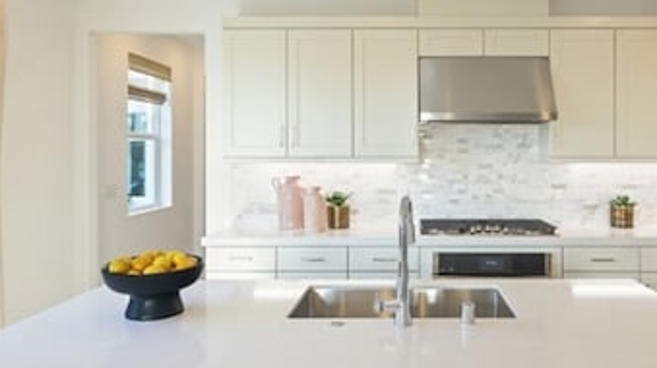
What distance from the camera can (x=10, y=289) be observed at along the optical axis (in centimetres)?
358

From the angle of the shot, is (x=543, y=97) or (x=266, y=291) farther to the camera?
(x=543, y=97)

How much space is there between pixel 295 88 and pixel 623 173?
2365 millimetres

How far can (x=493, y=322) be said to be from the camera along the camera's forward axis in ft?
5.37

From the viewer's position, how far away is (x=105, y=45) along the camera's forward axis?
14.6 ft

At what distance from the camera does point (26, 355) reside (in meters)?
1.56

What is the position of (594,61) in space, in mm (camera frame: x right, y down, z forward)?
(1753, -810, 3342)

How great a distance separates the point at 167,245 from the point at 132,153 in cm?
104

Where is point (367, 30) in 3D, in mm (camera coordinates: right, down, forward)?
(270, -1015, 3544)

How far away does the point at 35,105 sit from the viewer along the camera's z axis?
3.74 meters

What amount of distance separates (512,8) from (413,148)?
1.14 meters

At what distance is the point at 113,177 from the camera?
4535 millimetres

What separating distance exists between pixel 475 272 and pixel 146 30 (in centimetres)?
283

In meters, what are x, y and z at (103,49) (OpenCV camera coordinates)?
(-1.67, -1.03, 4.40)

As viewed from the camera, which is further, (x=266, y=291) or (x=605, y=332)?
(x=266, y=291)

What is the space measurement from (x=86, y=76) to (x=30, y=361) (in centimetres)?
298

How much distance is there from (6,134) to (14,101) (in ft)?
0.71

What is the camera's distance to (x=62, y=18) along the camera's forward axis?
397 cm

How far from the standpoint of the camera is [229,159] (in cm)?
374

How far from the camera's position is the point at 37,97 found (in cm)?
375

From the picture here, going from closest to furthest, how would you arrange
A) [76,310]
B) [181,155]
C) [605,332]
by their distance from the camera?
[605,332] < [76,310] < [181,155]

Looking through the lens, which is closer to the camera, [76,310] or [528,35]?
[76,310]

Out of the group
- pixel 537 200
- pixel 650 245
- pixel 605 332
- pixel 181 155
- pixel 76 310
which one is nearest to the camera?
pixel 605 332
